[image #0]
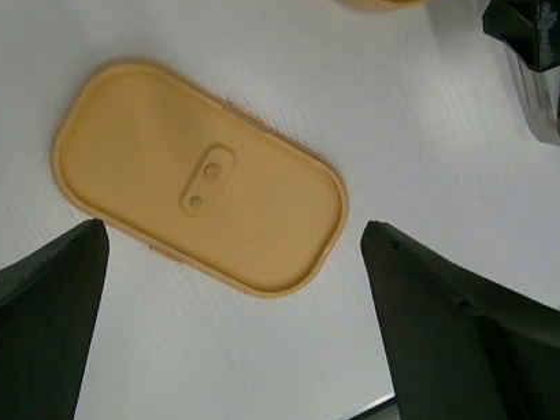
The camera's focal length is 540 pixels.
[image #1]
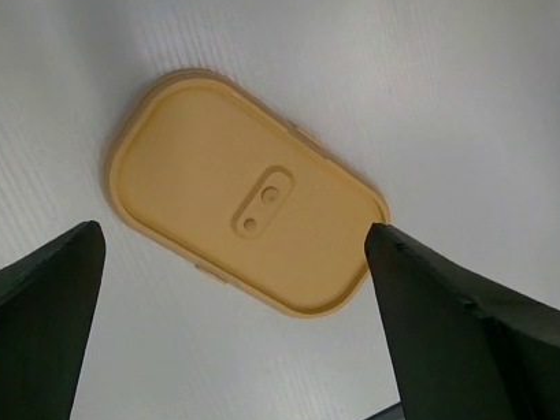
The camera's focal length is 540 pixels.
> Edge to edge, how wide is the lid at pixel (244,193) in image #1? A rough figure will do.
approx. 4 inches
